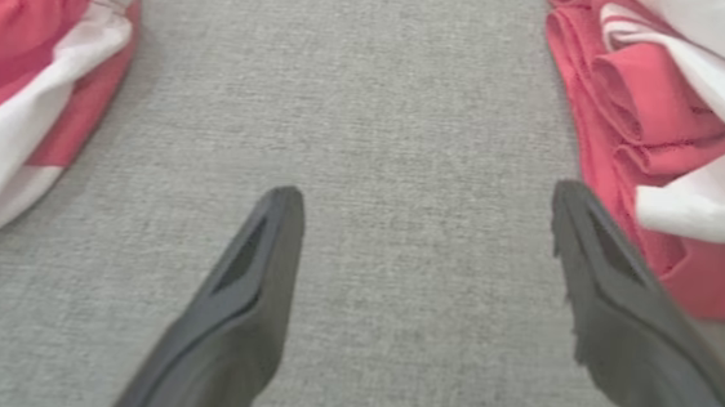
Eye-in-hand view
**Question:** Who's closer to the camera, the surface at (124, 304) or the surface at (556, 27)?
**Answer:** The surface at (124, 304).

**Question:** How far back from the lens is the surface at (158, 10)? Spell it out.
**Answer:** Twenty-four centimetres.

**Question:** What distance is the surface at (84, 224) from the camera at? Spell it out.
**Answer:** Eighteen centimetres.

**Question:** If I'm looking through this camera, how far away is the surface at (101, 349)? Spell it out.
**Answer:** Sixteen centimetres.

